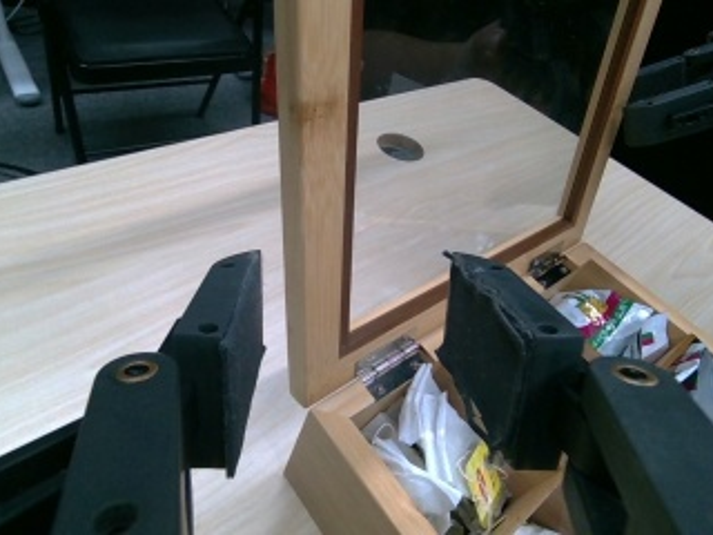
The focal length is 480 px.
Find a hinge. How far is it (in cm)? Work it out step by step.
Location: (391, 364)
Endpoints: (381, 349), (402, 383)
Size in pixels = √((402 − 381)² + (383 − 349)²) = 40 px
Real size ≈ 1.8 cm
Depth = focal length × real size ÷ size in pixels = 480 × 1.8 ÷ 40 = 21.6 cm
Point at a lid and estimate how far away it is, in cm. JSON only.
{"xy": [453, 101], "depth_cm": 18.8}
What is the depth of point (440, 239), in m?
0.23
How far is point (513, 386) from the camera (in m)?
0.08
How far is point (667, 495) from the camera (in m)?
0.05
